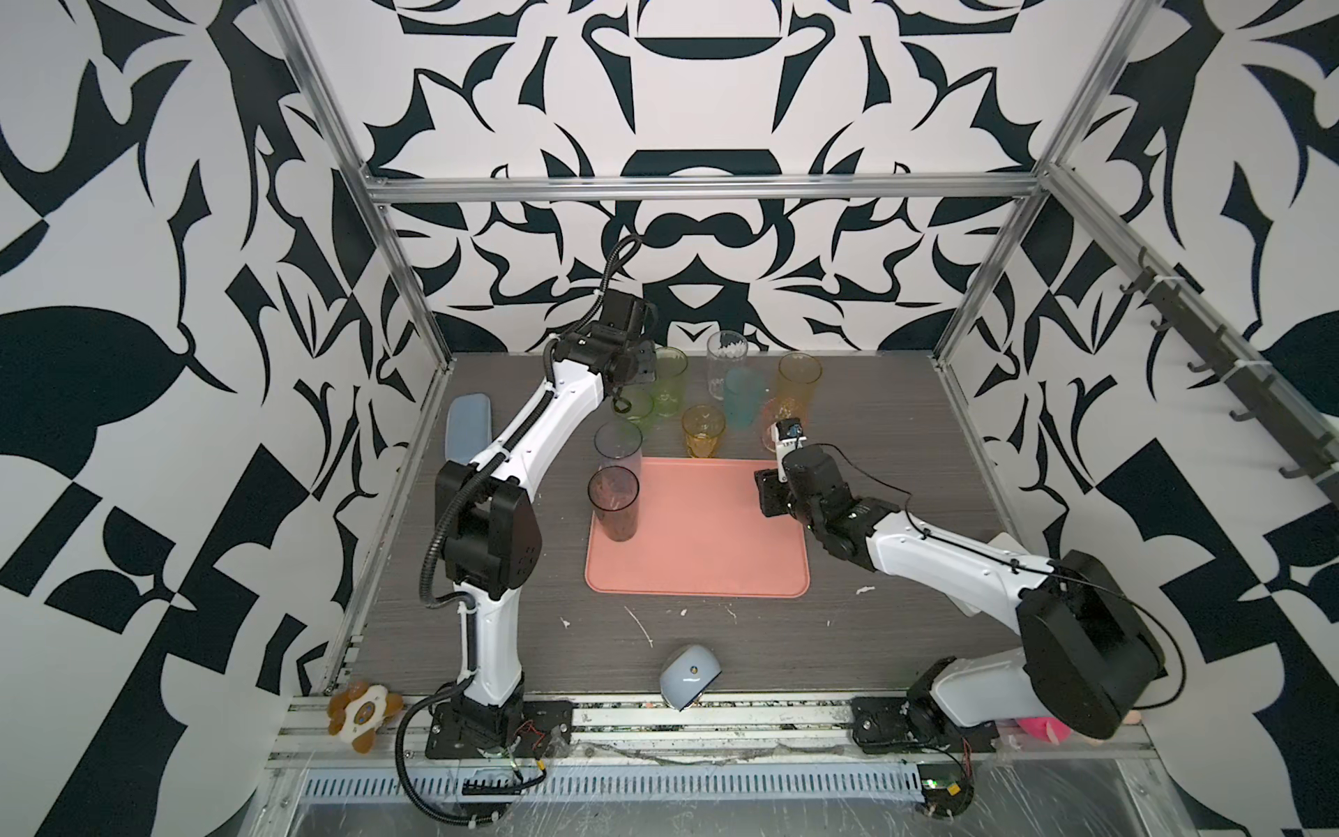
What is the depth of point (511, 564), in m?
0.53
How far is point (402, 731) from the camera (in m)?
0.69
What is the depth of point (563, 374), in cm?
62.3
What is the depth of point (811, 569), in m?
0.90
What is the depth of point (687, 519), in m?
0.96
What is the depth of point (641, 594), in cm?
85.9
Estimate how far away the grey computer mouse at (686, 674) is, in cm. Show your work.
Edges: (662, 698), (710, 649)
Actual span ≈ 9.2 cm
Span in pixels = √((710 - 662)² + (698 - 649)²) = 69 px
Focal length ≈ 530 px
Distance from the camera = focal length · actual span / span in pixels = 530 · 9.2 / 69 = 70.7 cm
